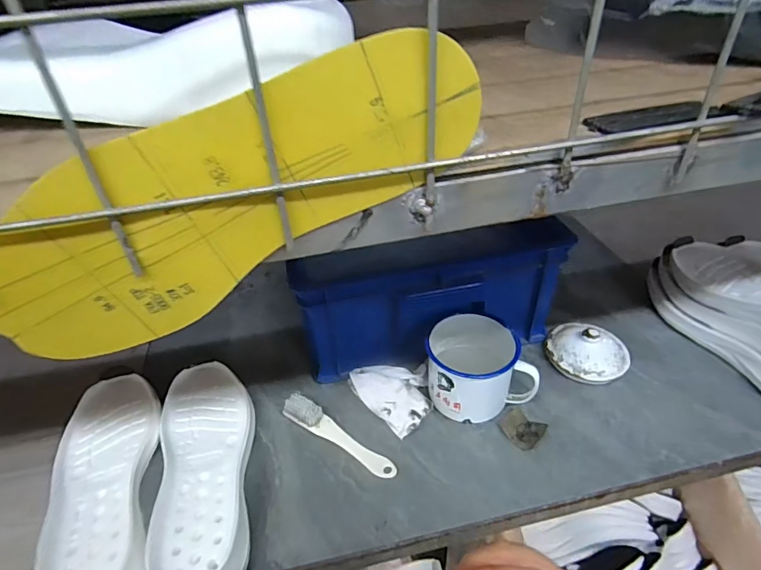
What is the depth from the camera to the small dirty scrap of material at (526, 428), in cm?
52.7
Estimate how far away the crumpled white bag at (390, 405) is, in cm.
56.5
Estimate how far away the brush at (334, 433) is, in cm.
53.1
